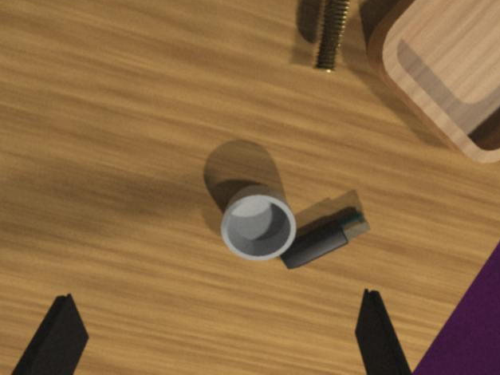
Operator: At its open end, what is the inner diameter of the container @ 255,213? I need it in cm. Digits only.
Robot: 4
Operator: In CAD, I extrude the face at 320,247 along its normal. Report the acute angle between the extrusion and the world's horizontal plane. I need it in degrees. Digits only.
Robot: 89
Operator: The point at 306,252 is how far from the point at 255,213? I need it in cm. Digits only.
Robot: 4
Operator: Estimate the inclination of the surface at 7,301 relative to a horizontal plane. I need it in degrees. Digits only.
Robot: 0
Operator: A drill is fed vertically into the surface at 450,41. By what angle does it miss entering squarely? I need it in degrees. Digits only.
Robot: 0
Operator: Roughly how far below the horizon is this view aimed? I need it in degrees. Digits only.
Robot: 67
